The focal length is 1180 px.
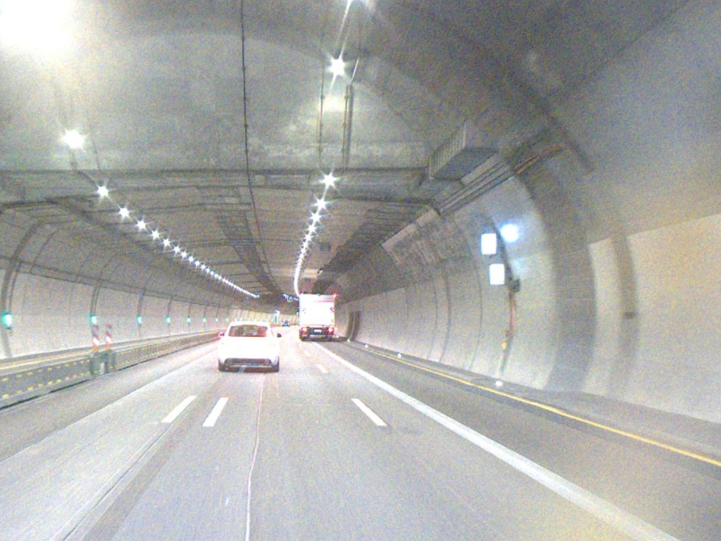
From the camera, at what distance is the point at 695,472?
492 inches

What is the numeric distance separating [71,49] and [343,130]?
23.9 feet

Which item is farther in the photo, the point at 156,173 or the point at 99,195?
the point at 99,195

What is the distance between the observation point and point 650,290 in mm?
21608

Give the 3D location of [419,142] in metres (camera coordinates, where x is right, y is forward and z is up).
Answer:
(1.51, 30.66, 3.14)

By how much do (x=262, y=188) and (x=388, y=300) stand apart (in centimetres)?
2962

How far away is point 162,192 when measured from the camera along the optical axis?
35.4 meters

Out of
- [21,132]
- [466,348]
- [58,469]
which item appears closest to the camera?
[58,469]

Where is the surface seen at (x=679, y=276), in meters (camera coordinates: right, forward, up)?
(5.37, 20.16, -0.11)

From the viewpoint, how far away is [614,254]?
77.3 feet

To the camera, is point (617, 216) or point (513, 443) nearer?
point (513, 443)

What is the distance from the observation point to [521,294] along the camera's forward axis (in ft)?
98.7

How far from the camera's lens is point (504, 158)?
85.3 feet

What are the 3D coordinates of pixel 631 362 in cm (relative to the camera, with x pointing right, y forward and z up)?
(508, 2233, -165)

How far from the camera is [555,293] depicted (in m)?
26.4

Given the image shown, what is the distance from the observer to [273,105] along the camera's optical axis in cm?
2920

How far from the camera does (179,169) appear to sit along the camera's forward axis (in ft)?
102

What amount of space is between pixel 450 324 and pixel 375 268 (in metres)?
23.6

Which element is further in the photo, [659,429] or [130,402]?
[130,402]

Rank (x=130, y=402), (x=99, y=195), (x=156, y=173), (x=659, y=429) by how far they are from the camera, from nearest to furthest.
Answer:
(x=659, y=429) < (x=130, y=402) < (x=156, y=173) < (x=99, y=195)

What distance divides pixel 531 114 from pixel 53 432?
1198 cm

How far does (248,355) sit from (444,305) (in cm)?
1218

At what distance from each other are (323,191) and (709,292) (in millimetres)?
18053
